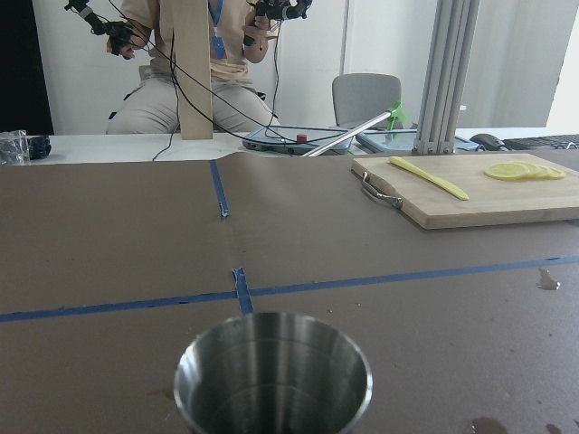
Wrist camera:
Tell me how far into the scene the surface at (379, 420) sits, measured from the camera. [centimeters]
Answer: Approximately 23.1 centimeters
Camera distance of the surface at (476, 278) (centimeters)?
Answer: Approximately 37.2 centimeters
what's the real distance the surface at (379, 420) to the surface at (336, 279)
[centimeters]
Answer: Approximately 14.6 centimeters
